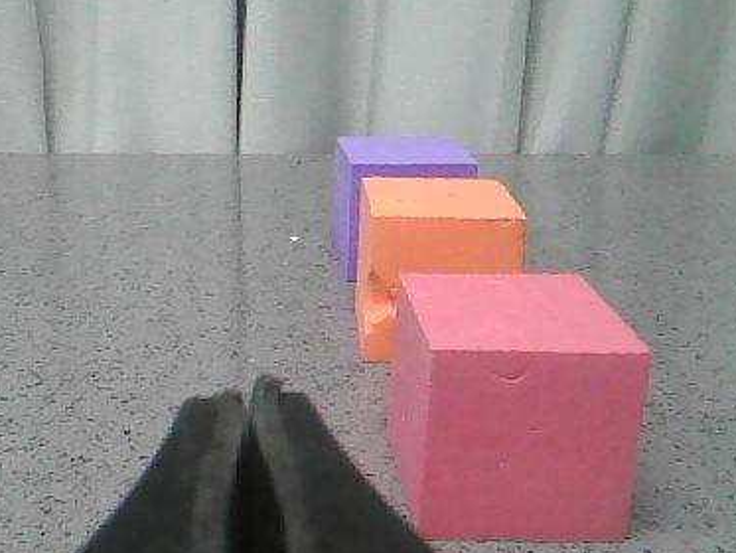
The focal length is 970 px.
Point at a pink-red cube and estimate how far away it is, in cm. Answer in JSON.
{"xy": [521, 376], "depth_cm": 26.2}
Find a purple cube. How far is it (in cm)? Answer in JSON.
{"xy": [364, 158], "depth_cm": 46.5}
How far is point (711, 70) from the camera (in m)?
0.727
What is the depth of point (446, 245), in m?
0.371
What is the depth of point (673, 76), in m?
0.722
